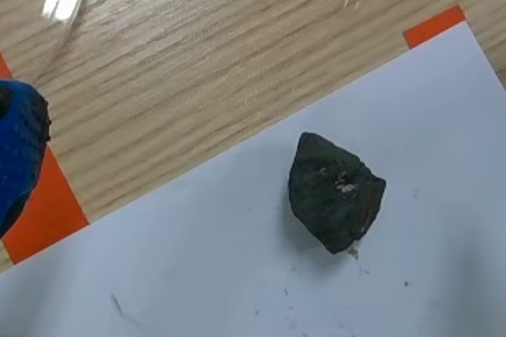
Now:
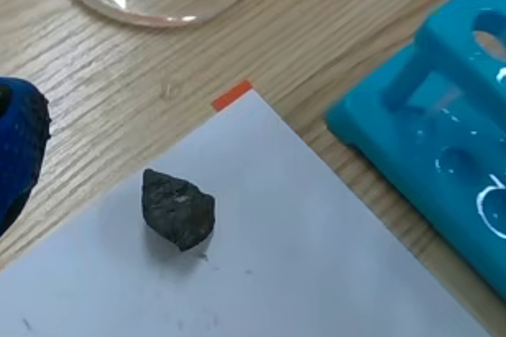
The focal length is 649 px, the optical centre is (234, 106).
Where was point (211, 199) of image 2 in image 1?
[381, 185]
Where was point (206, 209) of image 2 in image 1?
[372, 199]
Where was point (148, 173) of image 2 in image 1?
[307, 139]
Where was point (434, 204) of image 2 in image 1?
out of view
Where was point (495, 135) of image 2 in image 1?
out of view
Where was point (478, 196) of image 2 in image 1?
out of view
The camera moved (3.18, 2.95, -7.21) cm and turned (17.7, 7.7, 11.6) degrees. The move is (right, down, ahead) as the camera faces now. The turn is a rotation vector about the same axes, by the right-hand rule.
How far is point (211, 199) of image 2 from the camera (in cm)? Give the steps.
Match in image 1: (381, 185)
Lens distortion: small
Without the rotation = (381, 185) rotated by (-17.7, -7.7, -11.6) degrees = (334, 372)
Disparity in y = 372 - 199 = 173 px
Pixels from centre = 372 - 106 = 266 px
Depth = (focal length × move down - pixels from centre × move ahead) / disparity = (649 × 2.95 - 266 × (-7.21)) / 173 = (1914.55 - (-1917.86)) / 173 = 3832.41 / 173 = 22.2 cm
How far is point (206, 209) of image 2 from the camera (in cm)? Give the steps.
Match in image 1: (372, 199)
Lens distortion: small
Without the rotation = (372, 199) rotated by (-17.7, -7.7, -11.6) degrees = (329, 390)
Disparity in y = 390 - 209 = 181 px
Pixels from centre = 390 - 106 = 284 px
Depth = (focal length × move down - pixels from centre × move ahead) / disparity = (649 × 2.95 - 284 × (-7.21)) / 181 = (1914.55 - (-2047.64)) / 181 = 3962.19 / 181 = 21.9 cm
